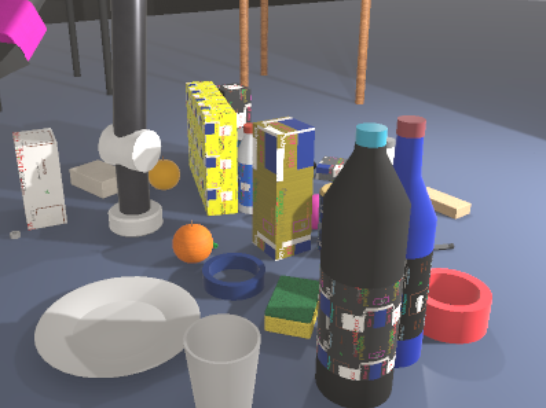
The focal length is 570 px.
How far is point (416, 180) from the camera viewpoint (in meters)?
0.64

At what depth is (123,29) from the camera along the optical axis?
0.87m

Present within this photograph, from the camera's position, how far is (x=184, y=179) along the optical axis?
1239 millimetres

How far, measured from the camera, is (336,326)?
24.28 inches

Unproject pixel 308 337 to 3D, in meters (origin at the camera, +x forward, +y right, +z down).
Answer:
(0.753, 0.044, 0.171)

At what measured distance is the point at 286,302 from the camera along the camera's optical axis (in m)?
0.78

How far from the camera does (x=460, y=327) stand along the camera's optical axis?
2.452ft

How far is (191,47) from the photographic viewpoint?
2.85m

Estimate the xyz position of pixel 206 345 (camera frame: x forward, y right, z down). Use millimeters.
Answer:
(623, -73, 153)

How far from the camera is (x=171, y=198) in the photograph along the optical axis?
114.6 cm

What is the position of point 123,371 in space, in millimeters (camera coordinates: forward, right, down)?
(669, -178, 196)

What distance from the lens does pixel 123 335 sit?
74.4cm

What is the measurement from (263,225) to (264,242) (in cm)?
2.9
